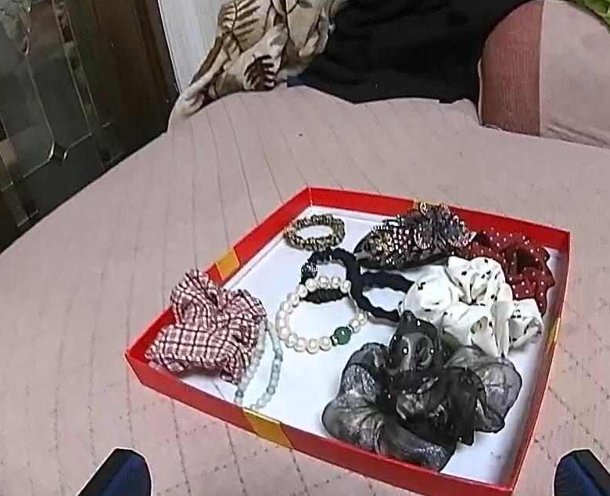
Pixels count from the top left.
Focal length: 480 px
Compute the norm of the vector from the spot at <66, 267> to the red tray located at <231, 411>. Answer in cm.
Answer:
35.0 cm
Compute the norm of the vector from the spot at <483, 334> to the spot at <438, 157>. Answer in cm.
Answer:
37.9 cm
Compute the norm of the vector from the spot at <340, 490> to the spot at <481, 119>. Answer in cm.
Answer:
66.7 cm
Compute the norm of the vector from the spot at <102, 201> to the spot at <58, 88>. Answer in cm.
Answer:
53.3 cm
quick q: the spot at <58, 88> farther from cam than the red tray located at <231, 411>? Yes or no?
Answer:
Yes
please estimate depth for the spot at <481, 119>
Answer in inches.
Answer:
29.0 in
